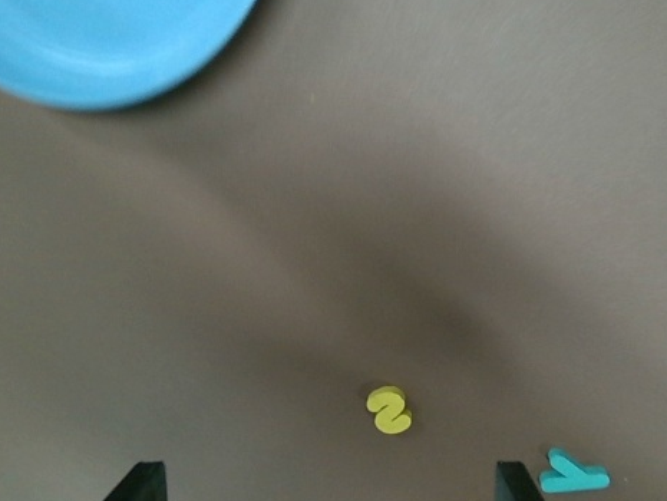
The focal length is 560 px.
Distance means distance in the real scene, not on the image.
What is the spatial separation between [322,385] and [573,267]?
0.471 feet

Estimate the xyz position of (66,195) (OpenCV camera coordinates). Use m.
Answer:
(-0.140, -0.029, 0.301)

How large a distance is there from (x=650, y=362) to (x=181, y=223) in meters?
0.25

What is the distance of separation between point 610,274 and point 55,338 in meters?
0.30

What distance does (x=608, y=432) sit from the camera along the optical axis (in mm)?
278

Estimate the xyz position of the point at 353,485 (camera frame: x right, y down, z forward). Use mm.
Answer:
(12, 134, 313)

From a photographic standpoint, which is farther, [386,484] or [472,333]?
[386,484]

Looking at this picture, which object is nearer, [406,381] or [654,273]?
[654,273]

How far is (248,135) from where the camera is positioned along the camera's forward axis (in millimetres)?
275

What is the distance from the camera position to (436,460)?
0.30 meters

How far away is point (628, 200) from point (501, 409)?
0.12m

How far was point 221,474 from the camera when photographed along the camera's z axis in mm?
327

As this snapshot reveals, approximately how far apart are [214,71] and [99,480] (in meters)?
0.25

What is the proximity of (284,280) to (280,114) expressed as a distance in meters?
0.08

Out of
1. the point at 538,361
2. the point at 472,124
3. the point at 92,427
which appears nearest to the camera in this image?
the point at 472,124

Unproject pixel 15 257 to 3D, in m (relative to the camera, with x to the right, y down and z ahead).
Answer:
(-0.175, 0.004, 0.316)

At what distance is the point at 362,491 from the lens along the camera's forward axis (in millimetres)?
313

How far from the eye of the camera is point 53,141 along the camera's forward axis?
0.966 ft

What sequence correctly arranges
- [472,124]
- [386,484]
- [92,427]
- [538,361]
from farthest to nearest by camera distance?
[92,427]
[386,484]
[538,361]
[472,124]

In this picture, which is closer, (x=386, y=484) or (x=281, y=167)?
(x=281, y=167)

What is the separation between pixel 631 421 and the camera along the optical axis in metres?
0.27

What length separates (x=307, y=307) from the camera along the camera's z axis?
0.956 feet

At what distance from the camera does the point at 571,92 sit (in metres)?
0.24
